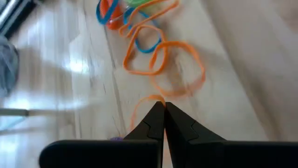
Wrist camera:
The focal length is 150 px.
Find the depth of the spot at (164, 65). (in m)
~0.159 m
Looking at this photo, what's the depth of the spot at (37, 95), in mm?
~309 mm
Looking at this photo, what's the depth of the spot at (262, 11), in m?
~0.119 m
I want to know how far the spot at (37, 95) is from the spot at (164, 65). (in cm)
~29.3 cm
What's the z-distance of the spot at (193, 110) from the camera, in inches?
~5.3 in
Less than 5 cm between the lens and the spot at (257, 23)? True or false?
false
